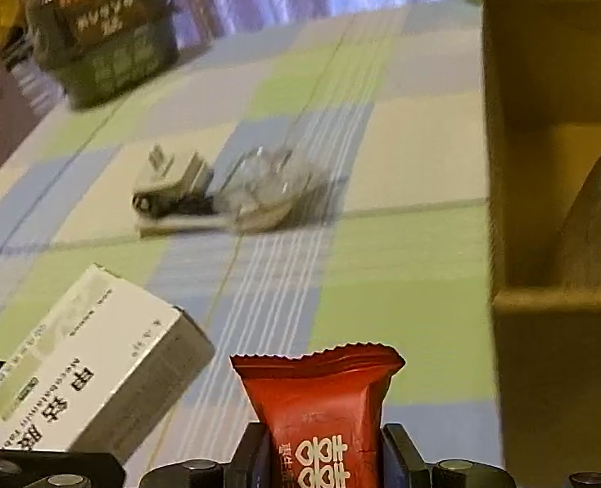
The point at (533, 145) sits 45.1 centimeters from the camera.
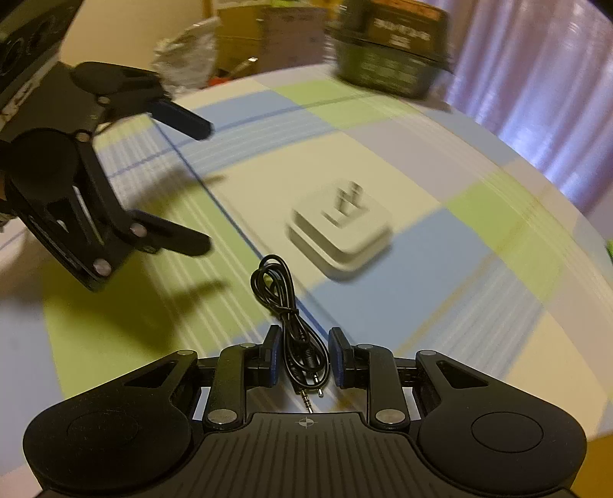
The point at (399, 141) sits 29.9 centimeters from the camera.
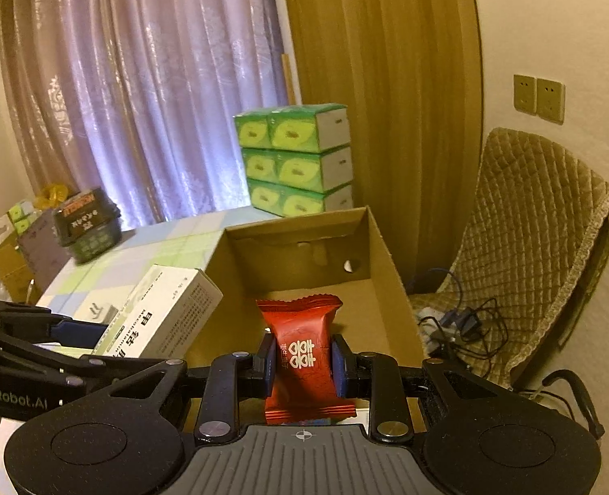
The point at (377, 130) sits 70.9 centimeters from the camera.
